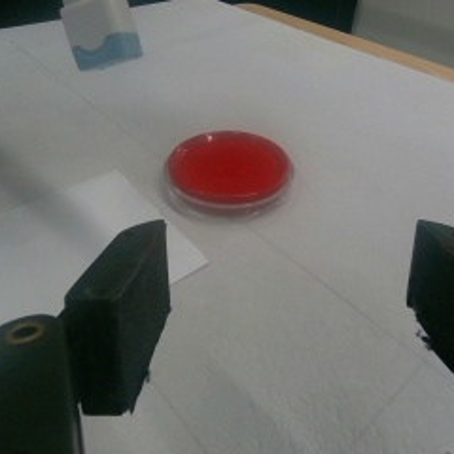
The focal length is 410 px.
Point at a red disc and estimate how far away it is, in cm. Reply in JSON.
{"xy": [229, 169], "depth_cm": 25.3}
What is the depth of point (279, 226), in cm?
23.6
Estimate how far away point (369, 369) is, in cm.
17.1
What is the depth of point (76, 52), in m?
0.164
